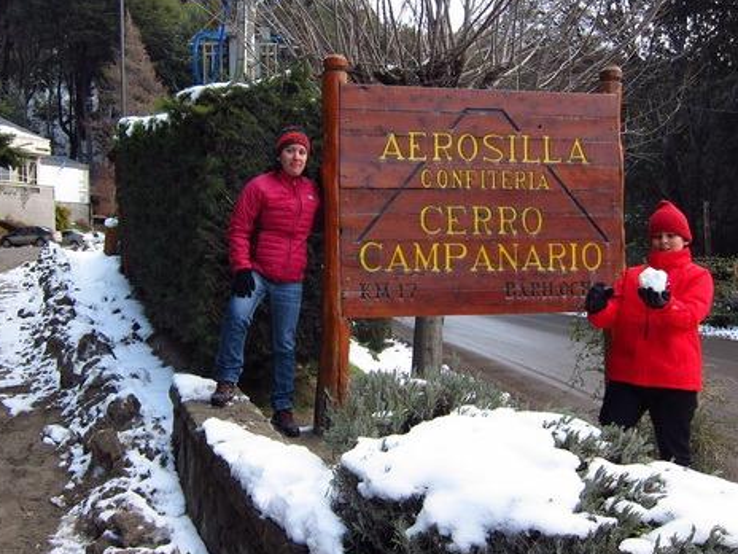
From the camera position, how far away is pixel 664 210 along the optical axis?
3.83 m

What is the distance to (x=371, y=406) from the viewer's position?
3.53 m

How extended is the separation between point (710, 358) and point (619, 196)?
8938mm

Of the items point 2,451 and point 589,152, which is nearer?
point 589,152

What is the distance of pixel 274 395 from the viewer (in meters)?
4.43

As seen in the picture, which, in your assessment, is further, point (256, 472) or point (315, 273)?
point (315, 273)

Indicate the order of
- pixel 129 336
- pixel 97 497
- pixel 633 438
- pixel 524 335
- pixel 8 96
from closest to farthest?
pixel 633 438 < pixel 97 497 < pixel 129 336 < pixel 524 335 < pixel 8 96

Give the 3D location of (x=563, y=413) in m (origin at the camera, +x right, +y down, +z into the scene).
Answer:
(0.69, 0.48, 2.93)

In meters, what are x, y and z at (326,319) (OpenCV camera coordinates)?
(-0.22, 0.22, 4.17)

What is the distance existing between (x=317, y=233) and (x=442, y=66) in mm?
1263

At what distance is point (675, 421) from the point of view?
3.68 metres

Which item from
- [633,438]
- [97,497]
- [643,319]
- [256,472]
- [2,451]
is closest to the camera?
[633,438]

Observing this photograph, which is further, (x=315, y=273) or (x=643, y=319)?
(x=315, y=273)

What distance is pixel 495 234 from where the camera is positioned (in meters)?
4.33

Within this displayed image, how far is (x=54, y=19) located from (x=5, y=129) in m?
22.5

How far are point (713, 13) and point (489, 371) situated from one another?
15.4 metres

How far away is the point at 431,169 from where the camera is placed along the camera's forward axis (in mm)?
4204

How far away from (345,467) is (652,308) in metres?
1.67

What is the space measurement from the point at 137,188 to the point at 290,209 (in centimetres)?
394

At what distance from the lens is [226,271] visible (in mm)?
4988

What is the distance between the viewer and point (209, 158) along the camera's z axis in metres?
4.81

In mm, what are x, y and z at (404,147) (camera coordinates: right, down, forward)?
(184, -671, 4146)

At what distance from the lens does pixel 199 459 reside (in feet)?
12.8
